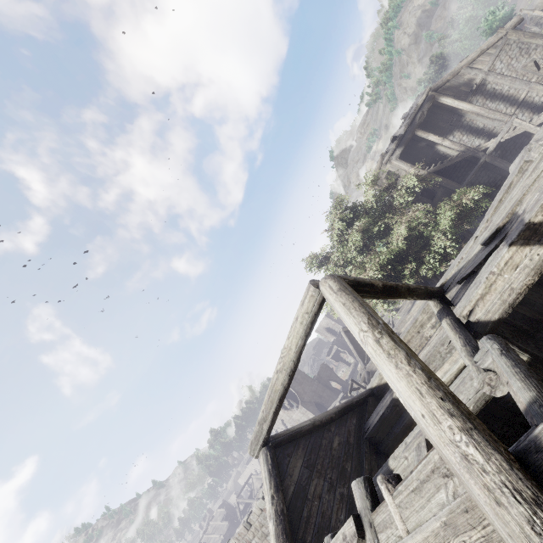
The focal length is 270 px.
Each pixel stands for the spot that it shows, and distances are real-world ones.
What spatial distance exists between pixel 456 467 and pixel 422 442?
360cm

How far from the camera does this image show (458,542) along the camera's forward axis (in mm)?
2352

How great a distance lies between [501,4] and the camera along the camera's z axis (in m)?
51.0

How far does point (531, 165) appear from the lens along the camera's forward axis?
7023 mm

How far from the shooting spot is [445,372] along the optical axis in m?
6.67

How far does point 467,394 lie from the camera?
184 inches

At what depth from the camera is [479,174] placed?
20.0 metres

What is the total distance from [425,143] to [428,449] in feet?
73.7

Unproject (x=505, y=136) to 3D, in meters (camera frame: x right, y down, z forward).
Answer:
(14.90, -8.63, 17.31)

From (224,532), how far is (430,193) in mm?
65631

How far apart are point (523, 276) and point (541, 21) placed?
198 feet

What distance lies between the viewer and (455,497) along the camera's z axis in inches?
100.0

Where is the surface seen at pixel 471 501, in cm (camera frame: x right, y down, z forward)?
(176, 203, 240)

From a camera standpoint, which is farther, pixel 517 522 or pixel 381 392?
pixel 381 392

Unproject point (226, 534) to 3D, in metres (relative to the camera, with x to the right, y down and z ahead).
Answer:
(-8.31, 48.96, 50.62)

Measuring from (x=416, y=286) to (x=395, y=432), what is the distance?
406 centimetres

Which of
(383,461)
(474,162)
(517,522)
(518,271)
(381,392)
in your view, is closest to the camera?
(517,522)

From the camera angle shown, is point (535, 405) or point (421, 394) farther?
point (535, 405)

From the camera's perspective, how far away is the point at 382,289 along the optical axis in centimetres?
600

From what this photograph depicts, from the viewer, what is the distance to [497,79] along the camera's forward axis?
18.4 m

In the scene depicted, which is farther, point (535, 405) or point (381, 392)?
point (381, 392)

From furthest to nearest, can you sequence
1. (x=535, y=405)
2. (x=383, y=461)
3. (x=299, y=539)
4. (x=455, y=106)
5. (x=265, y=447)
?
(x=455, y=106) → (x=383, y=461) → (x=265, y=447) → (x=299, y=539) → (x=535, y=405)

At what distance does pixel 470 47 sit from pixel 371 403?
107673mm
